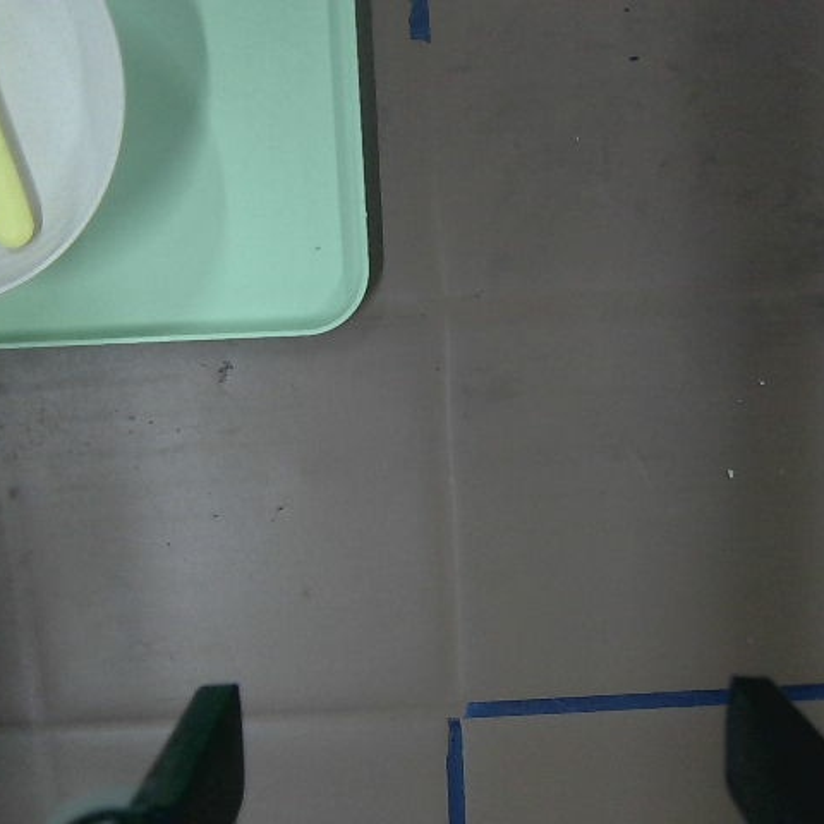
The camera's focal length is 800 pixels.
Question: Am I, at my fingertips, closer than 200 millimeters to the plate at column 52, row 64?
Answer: No

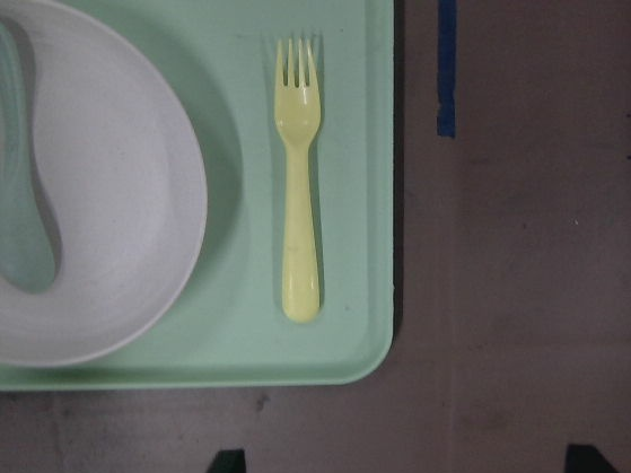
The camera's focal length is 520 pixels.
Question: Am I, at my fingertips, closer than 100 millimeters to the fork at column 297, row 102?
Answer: No

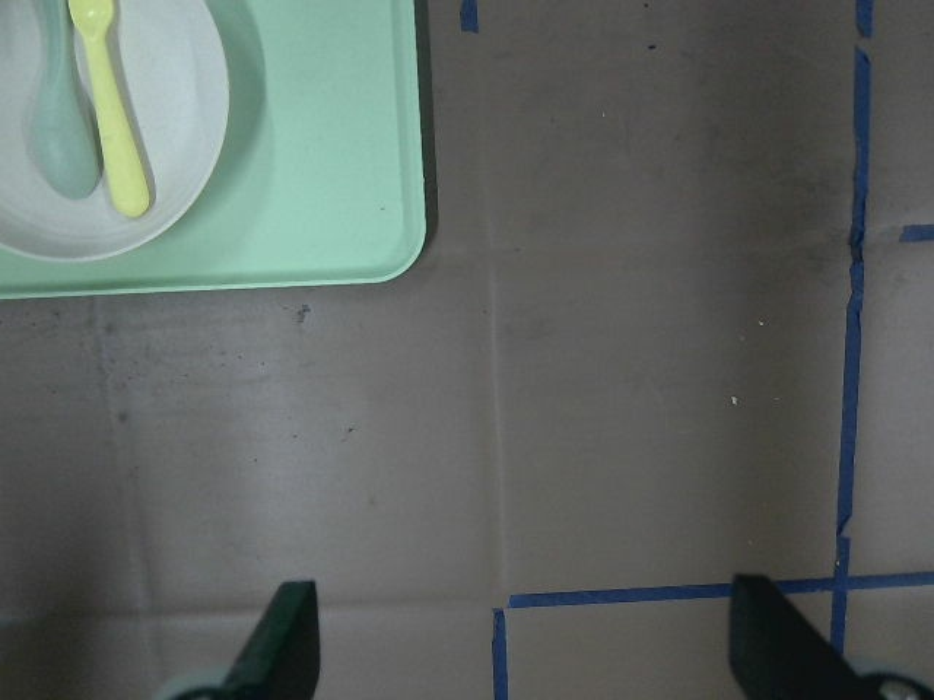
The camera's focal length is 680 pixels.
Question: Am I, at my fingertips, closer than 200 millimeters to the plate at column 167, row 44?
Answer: No

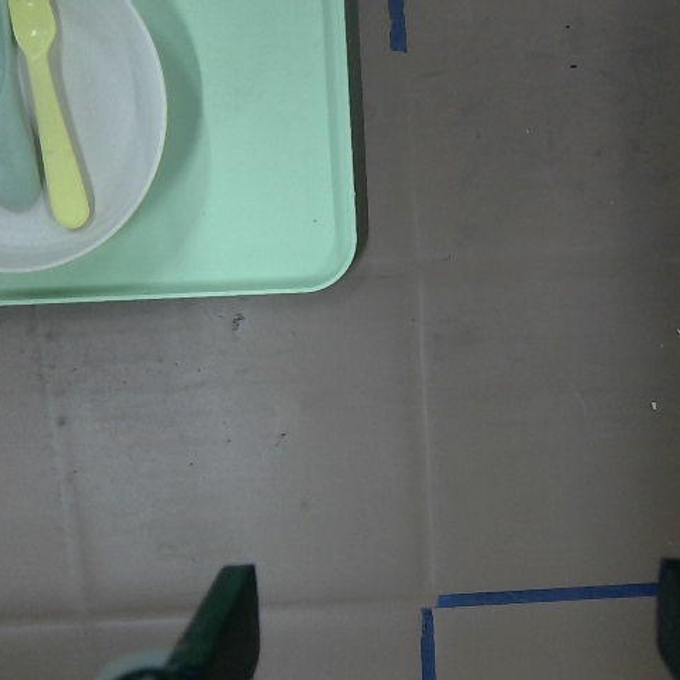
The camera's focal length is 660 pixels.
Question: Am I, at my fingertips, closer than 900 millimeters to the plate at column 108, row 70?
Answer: Yes

